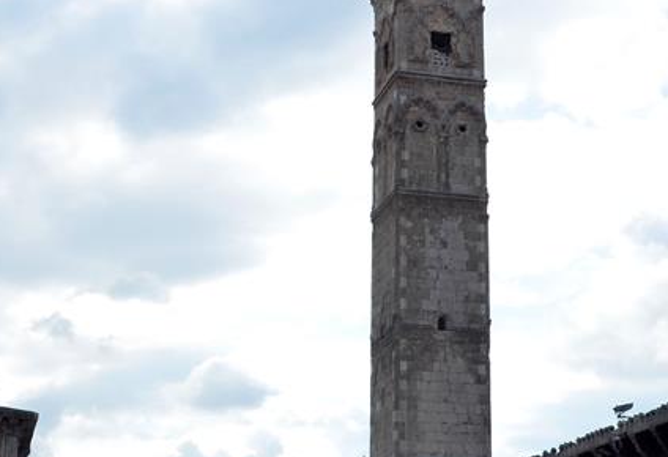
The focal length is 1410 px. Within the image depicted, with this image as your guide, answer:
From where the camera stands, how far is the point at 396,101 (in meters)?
49.5

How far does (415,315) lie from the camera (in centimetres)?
4710

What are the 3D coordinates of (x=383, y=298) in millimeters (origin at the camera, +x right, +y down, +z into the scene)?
(1724, 2443, 48951)

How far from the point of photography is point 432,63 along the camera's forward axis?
164ft

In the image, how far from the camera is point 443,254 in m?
47.9

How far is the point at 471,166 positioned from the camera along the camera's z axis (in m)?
49.1

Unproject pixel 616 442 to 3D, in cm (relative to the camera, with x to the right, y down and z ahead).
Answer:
(554, 419, 2754)

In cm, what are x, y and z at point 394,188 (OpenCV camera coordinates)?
(207, -136, 4845)

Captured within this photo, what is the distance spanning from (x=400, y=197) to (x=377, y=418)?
766 cm

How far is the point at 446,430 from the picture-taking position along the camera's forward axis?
152 feet

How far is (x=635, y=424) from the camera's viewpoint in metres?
26.8

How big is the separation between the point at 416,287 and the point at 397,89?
7.17 meters

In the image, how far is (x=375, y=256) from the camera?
1985 inches

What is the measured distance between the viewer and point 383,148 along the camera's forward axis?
1989 inches
